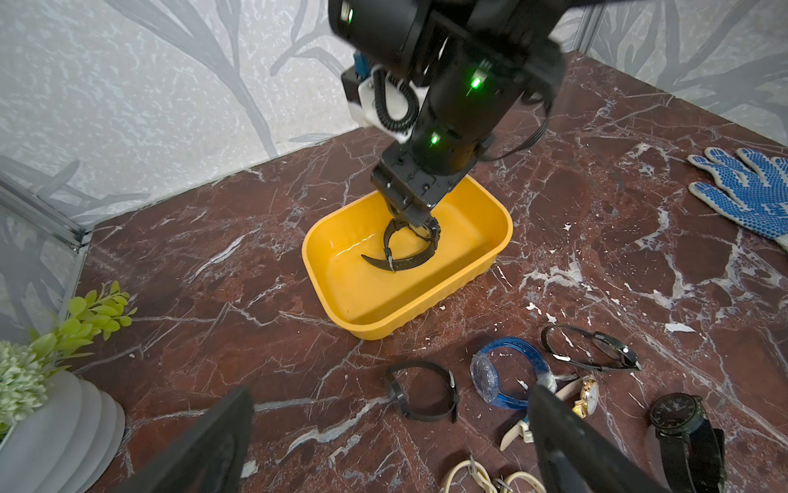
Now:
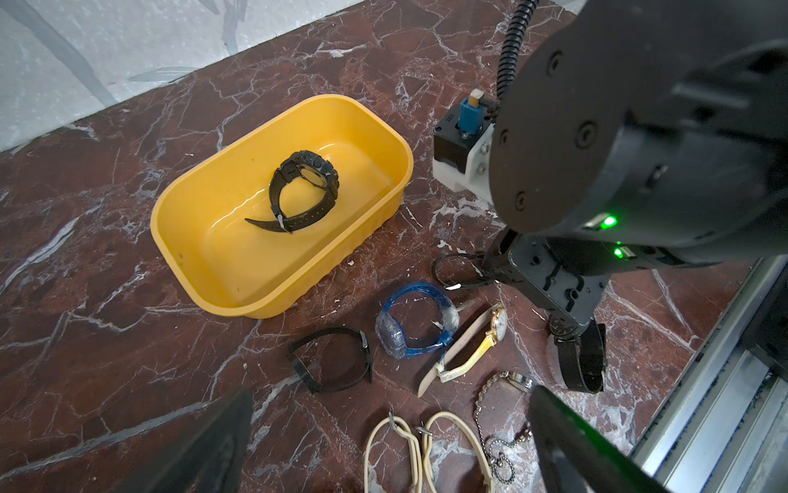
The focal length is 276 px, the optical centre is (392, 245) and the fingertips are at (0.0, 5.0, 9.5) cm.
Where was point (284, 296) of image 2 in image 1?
[389, 324]
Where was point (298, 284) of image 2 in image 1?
[403, 316]
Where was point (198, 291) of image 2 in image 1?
[329, 306]
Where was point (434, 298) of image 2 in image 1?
[531, 360]
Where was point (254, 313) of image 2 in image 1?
[363, 333]
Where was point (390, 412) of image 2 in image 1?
[471, 456]
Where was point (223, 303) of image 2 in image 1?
[343, 318]
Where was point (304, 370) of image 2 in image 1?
[399, 393]
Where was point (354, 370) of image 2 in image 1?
[439, 406]
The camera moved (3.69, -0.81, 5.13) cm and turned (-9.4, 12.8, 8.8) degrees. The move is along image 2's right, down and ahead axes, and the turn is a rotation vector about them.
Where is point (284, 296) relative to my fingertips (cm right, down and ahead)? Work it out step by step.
Same point in image 1: (389, 324)
Lens distortion: small
Without the rotation = (389, 324) rotated by (9.4, -12.8, -8.8) degrees = (336, 282)
Shift in x = 336 - 284 = 52 px
Pixels from centre = 336 - 392 = -56 px
Depth = (focal length * move right - pixels from centre * move ahead) / shift = (276 * 3.69 - (-56) * 5.13) / 52 = (1018.44 - (-287.28)) / 52 = 1305.72 / 52 = 25.1 cm
Right of the camera ~ -9.9 cm
Down from the camera ~ 4.4 cm
Offset = (right, down, depth) - fingertips = (-9.9, 4.4, 25.1) - (0.0, 5.0, 9.5) = (-9.9, -0.6, 15.6) cm
Would closing now pinch that exact spot? no
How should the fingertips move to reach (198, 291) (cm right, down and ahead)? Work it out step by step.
Same point in image 1: (329, 306)
Lens distortion: small
Without the rotation = (329, 306) rotated by (9.4, -12.8, -8.8) degrees = (270, 277)
Shift in x = 270 - 198 = 72 px
Pixels from centre = 270 - 392 = -122 px
Depth = (focal length * move right - pixels from centre * move ahead) / shift = (276 * 3.69 - (-122) * 5.13) / 72 = (1018.44 - (-625.86)) / 72 = 1644.3 / 72 = 22.8 cm
Right of the camera ~ -16.1 cm
Down from the camera ~ 3.6 cm
Offset = (right, down, depth) - fingertips = (-16.1, 3.6, 22.8) - (0.0, 5.0, 9.5) = (-16.1, -1.4, 13.3) cm
Would closing now pinch that exact spot? no
